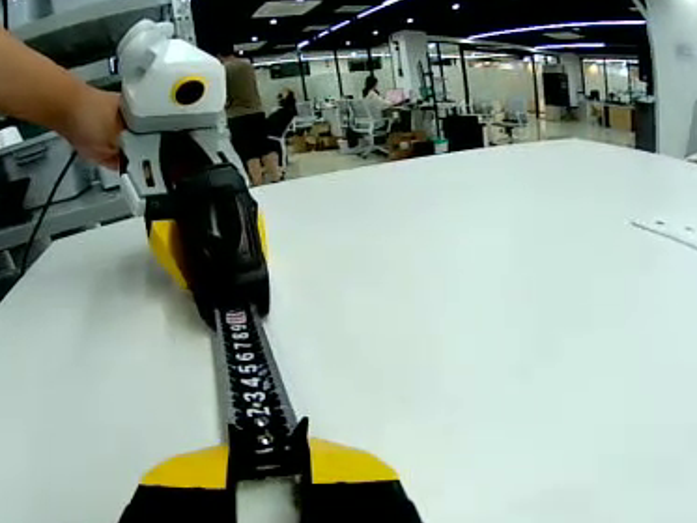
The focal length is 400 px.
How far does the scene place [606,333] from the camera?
173 millimetres

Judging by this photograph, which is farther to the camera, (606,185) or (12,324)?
(606,185)

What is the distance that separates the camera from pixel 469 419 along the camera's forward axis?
138 mm

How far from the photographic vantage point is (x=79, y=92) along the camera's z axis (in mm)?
269

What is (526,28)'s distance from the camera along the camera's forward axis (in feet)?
17.033

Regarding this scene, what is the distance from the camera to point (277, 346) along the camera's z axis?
19.4 centimetres

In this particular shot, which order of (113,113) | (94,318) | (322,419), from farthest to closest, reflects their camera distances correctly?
(113,113), (94,318), (322,419)

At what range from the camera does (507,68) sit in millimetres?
5400

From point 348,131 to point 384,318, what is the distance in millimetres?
5426

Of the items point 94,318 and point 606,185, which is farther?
point 606,185

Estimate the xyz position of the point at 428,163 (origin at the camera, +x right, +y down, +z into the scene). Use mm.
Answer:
(139, -162, 645)

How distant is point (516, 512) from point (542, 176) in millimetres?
494

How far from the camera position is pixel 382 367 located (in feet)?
0.568

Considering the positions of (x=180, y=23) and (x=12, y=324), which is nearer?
(x=12, y=324)

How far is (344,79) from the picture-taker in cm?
546.9

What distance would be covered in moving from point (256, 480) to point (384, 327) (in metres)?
0.108

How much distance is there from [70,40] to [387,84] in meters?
5.490

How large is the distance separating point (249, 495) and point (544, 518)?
0.313ft

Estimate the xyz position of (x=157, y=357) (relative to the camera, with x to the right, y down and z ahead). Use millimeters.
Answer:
(-99, 52, 187)

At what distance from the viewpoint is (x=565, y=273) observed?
9.30 inches

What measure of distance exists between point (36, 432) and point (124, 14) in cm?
105.7

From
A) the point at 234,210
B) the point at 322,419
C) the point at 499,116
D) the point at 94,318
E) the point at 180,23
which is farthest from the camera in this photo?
the point at 499,116

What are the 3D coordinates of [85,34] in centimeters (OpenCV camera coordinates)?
(-71.5, -66.4, 80.4)
